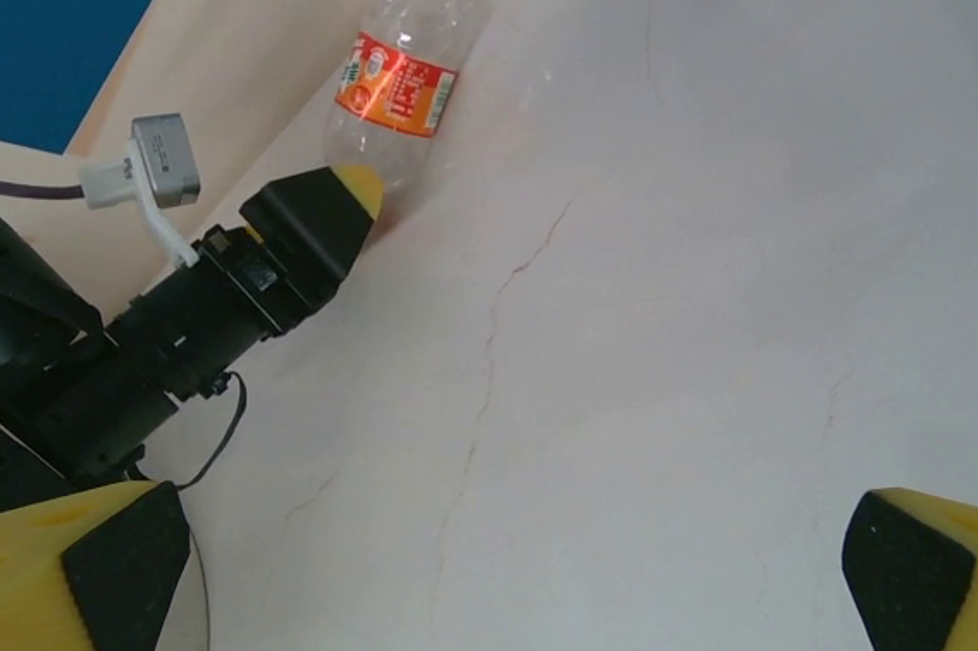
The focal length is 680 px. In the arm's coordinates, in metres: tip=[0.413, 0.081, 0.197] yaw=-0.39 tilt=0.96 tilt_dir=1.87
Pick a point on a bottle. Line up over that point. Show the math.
Bottle: pixel (414, 42)
Going straight down, the gripper lands at: (881, 465)
Gap right in the picture ≈ -0.226 m
Gap up in the picture ≈ 0.239 m
Picture right, in the arm's axes = (cos(yaw), sin(yaw)) = (cos(-0.39), sin(-0.39)) = (0.925, -0.380)
Picture up, in the arm's axes = (-sin(yaw), cos(yaw)) = (0.380, 0.925)
Move = gap right × picture right + gap up × picture up = -0.226 × (0.925, -0.380) + 0.239 × (0.380, 0.925) = (-0.118, 0.307) m
Target = tip + move = (0.413, 0.081) + (-0.118, 0.307) = (0.295, 0.388) m
Length of the move = √((-0.118)² + 0.307²) = 0.329 m
Lined up before the move (within 0.02 m)? 0.329 ≥ 0.02, so no
